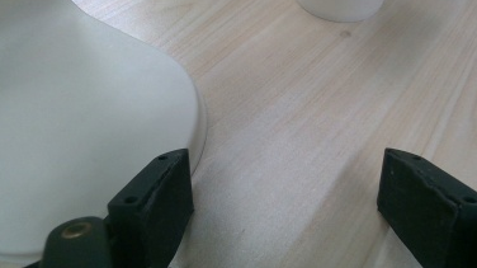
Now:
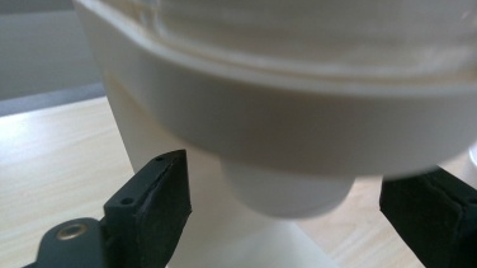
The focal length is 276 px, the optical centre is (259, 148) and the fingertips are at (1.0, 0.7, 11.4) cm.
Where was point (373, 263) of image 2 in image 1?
[215, 40]
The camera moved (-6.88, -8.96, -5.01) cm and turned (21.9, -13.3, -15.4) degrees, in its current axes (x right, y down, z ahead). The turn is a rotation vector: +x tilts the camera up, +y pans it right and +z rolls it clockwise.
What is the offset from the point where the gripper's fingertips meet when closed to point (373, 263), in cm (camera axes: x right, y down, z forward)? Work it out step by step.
In image 1: (215, 40)
Lens distortion: small
Without the rotation = (215, 40) rotated by (-21.9, 13.3, 15.4) degrees = (295, 151)
Parallax in y = 151 - 263 = -112 px
Pixels from centre = 151 - 148 = 3 px
Depth = (focal length * move down - pixels from centre * move ahead) / parallax = (276 * (-8.96) - 3 * (-5.01)) / (-112) = (-2472.96 - (-15.03)) / (-112) = -2457.93 / (-112) = 21.9 cm
Right of the camera = (x - centre x) * depth / focal length = (373 - 259) * 21.9 / 276 = 9.0 cm
Down from the camera = (y - centre y) * depth / focal length = (263 - 148) * 21.9 / 276 = 9.1 cm
Offset = (right, down, depth) - fingertips = (9.0, 9.1, 21.9) - (1.0, 0.7, 11.4) = (8.0, 8.4, 10.5) cm
Between the fingers? no
